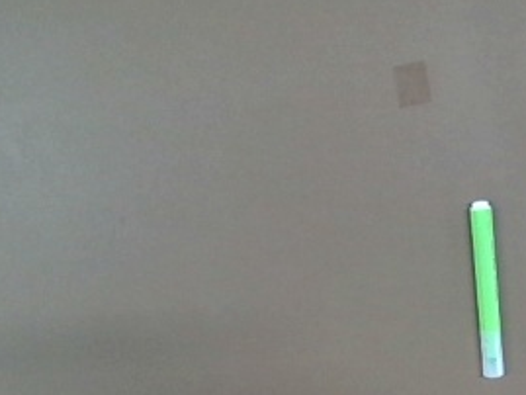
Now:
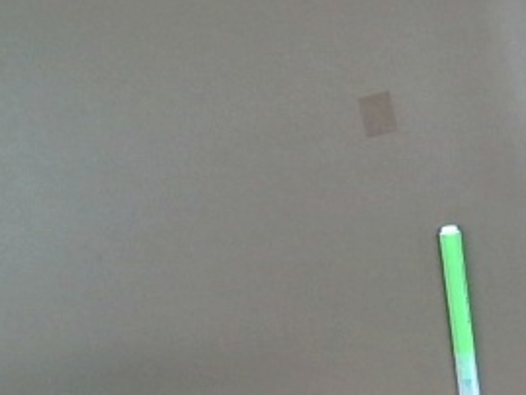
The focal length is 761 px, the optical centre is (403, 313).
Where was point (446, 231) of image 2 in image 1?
[477, 207]
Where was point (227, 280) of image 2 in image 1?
[252, 248]
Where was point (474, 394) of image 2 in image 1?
[498, 372]
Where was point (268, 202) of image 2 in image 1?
[297, 170]
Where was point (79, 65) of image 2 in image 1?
[107, 21]
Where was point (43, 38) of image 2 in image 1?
out of view
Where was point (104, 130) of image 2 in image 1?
[131, 89]
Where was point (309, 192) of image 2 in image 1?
[339, 161]
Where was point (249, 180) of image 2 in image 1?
[278, 147]
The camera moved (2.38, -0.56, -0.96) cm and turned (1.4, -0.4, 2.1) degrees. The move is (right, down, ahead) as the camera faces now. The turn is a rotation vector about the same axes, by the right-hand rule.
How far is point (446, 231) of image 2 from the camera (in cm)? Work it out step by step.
In image 1: (477, 207)
Lens distortion: small
With the camera's turn undone = (477, 207) rotated by (-1.4, 0.4, -2.1) degrees = (479, 223)
Shift in x = 479 − 446 = 33 px
Pixels from centre = 479 − 403 = 76 px
Depth = (focal length × move right − pixels from centre × move ahead) ÷ shift = (761 × 2.38 − 76 × (-0.96)) ÷ 33 = (1811.18 − (-72.96)) ÷ 33 = 1884.14 ÷ 33 = 57.1 cm
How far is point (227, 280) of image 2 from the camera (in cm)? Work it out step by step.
In image 1: (252, 248)
Lens distortion: small
With the camera's turn undone = (252, 248) rotated by (-1.4, 0.4, -2.1) degrees = (256, 272)
Shift in x = 256 − 227 = 29 px
Pixels from centre = 256 − 403 = -147 px
Depth = (focal length × move right − pixels from centre × move ahead) ÷ shift = (761 × 2.38 − (-147) × (-0.96)) ÷ 29 = (1811.18 − 141.12) ÷ 29 = 1670.06 ÷ 29 = 57.6 cm
